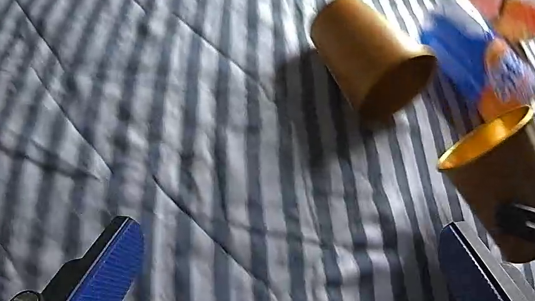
Which side border of the image, left or right, has more space between it and the orange-brown paper cup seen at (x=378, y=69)?
left

For the quickest grab of the orange-brown paper cup, should the gripper parked at the right or left edge of the picture be used?
right

